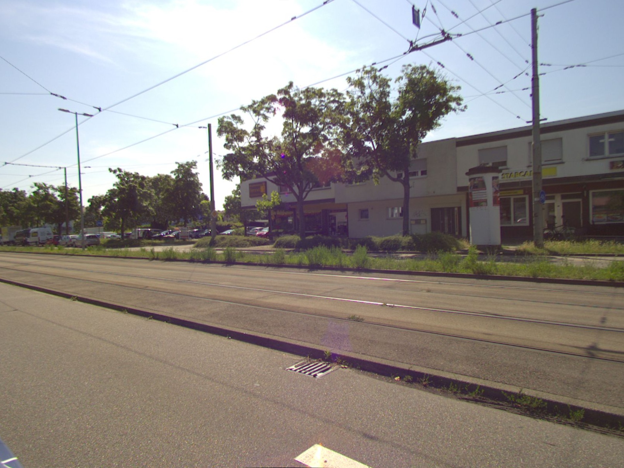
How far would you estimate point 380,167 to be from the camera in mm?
22843

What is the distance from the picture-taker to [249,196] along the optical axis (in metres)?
40.0

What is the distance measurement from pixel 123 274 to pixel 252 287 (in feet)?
22.1

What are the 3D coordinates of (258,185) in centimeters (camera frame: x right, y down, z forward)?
(-544, -472, 3893)

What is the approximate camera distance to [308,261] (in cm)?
1357

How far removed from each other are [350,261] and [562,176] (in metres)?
17.7

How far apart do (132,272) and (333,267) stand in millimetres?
7790

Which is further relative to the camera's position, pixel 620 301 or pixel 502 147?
pixel 502 147

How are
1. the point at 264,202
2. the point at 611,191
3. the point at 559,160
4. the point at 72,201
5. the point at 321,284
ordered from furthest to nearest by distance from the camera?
the point at 72,201
the point at 264,202
the point at 611,191
the point at 559,160
the point at 321,284

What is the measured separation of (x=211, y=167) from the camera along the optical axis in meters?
33.3

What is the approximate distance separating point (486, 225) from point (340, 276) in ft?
37.9

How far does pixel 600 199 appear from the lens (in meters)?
28.5

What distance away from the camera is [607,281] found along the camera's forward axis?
8.57 m

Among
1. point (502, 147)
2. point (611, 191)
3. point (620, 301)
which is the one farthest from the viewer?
point (611, 191)

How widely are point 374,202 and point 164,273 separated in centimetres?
2262

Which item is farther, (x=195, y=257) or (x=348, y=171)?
(x=348, y=171)

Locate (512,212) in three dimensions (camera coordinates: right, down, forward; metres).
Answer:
(16.12, -1.71, 32.61)

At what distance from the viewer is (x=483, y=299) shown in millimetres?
7515

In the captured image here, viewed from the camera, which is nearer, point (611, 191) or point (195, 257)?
point (195, 257)

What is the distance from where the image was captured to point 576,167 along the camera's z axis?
23.5m

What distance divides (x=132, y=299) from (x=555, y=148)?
25.0 meters

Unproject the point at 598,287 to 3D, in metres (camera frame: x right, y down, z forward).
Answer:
(5.93, 1.07, 8.50)

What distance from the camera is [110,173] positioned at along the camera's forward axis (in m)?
45.6
